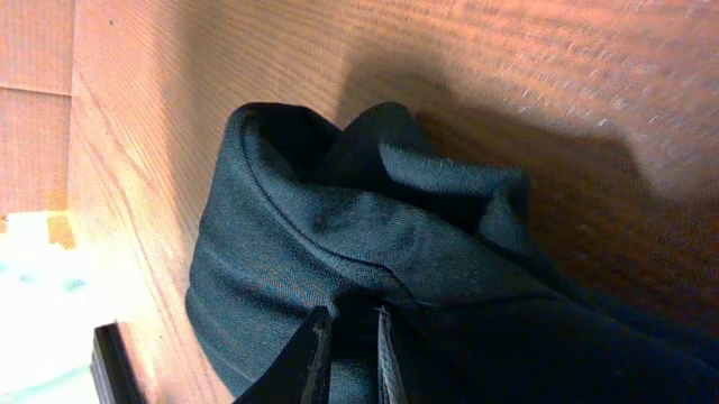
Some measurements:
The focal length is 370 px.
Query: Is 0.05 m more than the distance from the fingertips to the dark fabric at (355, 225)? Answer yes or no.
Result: yes
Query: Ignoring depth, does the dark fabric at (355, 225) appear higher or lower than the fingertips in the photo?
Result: higher
